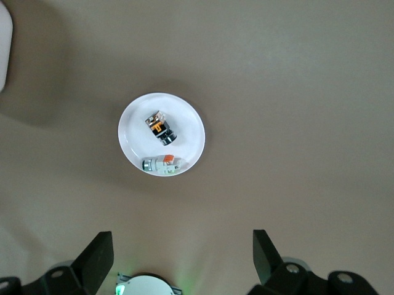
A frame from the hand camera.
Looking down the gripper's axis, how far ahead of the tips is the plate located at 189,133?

0.351 metres

